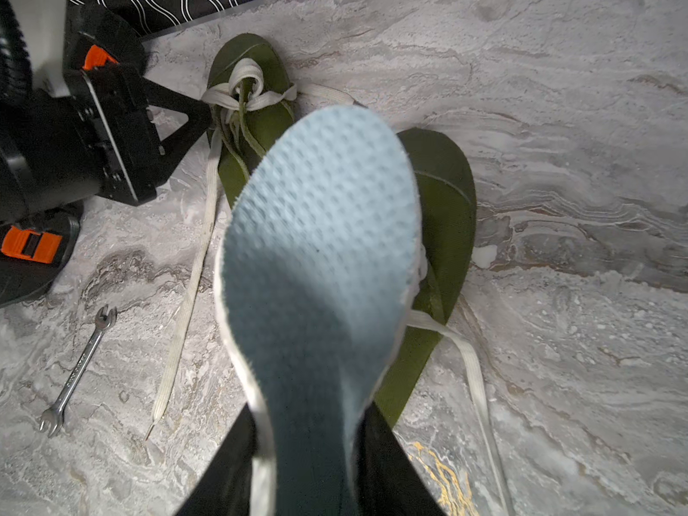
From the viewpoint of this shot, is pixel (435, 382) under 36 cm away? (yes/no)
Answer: yes
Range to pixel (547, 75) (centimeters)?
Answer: 26.4
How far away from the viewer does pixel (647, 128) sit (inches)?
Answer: 9.5
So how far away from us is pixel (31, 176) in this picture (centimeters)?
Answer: 15.4
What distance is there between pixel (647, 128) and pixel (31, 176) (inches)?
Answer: 16.7
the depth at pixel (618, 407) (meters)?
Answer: 0.207
